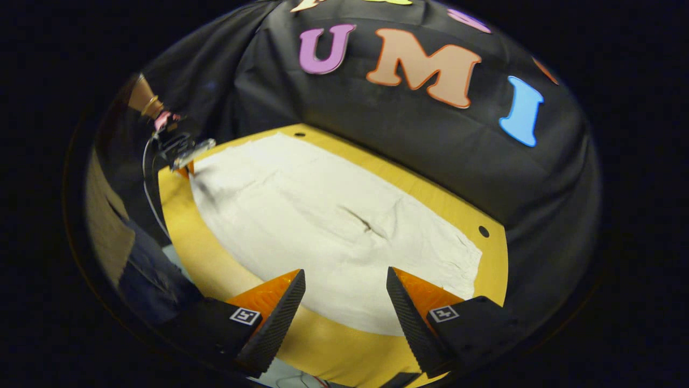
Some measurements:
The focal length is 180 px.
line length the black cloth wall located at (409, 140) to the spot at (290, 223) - 47.0 cm
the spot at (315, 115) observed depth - 64.2 cm
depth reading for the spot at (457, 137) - 41.9 cm
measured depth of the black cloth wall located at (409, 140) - 52.3 cm
